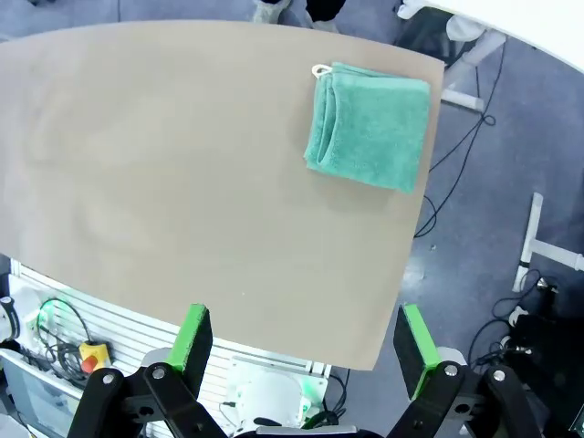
- I'd like to know the distance between the spot at pixel <421, 31> and the spot at pixel <409, 231>.
Options: 36.7 inches | 12.8 inches | 21.7 inches | 62.0 inches
- 36.7 inches
- Estimate how far from the lens the spot at pixel <409, 231> is.
Options: 40.5 inches | 21.6 inches
- 21.6 inches
- Compare the depth of the spot at pixel <421, 31> and the spot at pixel <544, 105>. Which is farther?
Options: the spot at pixel <544, 105> | the spot at pixel <421, 31>
- the spot at pixel <544, 105>
- Estimate the real-world distance between the spot at pixel <354, 421> and the spot at pixel <264, 36>.
Options: 69.8 inches | 7.5 inches | 33.2 inches | 15.7 inches
- 69.8 inches
- Judging from the image, how far is the spot at pixel <544, 105> from the spot at pixel <437, 140>?
Options: 44.9 inches | 27.1 inches
- 27.1 inches
